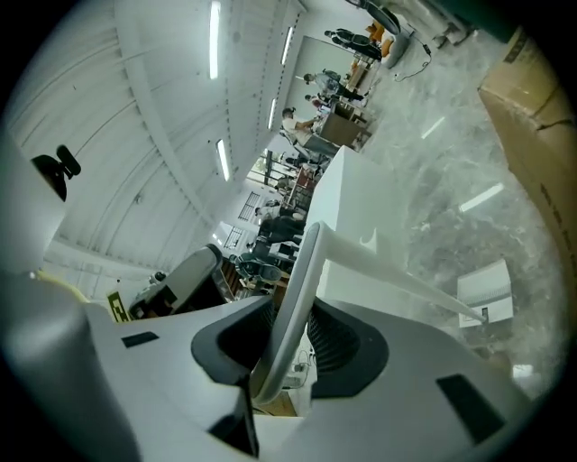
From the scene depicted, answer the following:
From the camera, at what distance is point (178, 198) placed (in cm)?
225.1

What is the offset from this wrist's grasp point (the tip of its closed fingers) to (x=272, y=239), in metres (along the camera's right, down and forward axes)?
(-0.219, 0.081, 1.770)

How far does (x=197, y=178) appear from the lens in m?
2.60

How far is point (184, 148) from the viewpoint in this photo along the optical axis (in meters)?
1.85

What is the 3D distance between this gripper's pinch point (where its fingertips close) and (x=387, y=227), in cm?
96.3

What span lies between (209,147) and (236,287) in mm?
4376

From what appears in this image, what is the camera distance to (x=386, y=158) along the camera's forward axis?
4.077 ft

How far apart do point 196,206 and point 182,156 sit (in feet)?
4.02

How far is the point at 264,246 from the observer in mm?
4015

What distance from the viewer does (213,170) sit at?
3.07 meters

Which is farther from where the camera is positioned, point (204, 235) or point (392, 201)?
point (204, 235)

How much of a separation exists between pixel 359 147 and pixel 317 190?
149.7 cm

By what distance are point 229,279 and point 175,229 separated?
2.63 metres

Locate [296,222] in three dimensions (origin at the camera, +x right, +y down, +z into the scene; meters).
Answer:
(0.093, -0.097, 1.751)

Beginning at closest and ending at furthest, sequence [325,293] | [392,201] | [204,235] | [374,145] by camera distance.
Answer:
[325,293] → [392,201] → [374,145] → [204,235]

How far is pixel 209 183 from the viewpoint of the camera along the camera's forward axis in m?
3.15

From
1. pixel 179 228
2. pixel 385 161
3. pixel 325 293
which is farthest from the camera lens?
pixel 179 228

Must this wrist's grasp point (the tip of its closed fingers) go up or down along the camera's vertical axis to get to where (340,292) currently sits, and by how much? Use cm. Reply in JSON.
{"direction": "down", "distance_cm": 23.1}

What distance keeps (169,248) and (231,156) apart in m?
2.96

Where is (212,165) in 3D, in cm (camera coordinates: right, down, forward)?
(-189.3, -159.1, 292.4)

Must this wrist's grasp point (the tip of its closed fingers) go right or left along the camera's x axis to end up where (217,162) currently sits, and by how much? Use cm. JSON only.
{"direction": "left", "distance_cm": 183.9}

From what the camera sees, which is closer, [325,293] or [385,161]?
[325,293]

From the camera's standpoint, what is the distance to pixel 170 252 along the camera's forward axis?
96.98 inches

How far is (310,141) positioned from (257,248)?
10.268ft

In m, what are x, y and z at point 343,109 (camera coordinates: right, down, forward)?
(1.011, -2.216, 1.920)

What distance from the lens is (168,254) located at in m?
2.39
